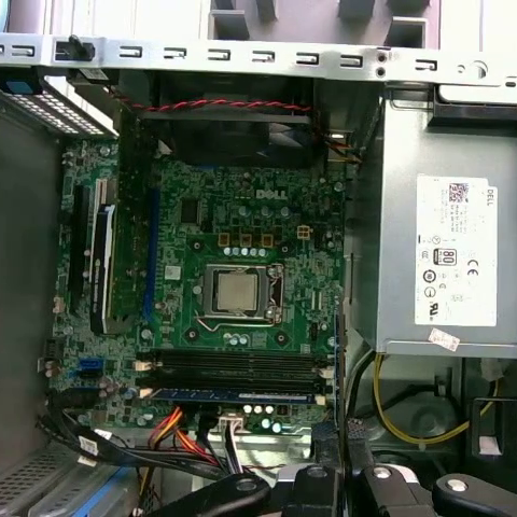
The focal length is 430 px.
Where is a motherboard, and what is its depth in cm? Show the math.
Position in the image: (199, 288)
Opposite edges: (58, 268), (341, 297)
Apparent size = √((341 − 58)² + (297 − 268)²) = 284 px
True size ≈ 24.1 cm
Distance = focal length × true size / apparent size = 430 × 24.1 / 284 = 36.5 cm
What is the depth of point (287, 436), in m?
0.359
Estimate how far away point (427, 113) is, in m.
0.226
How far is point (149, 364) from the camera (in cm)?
34.3
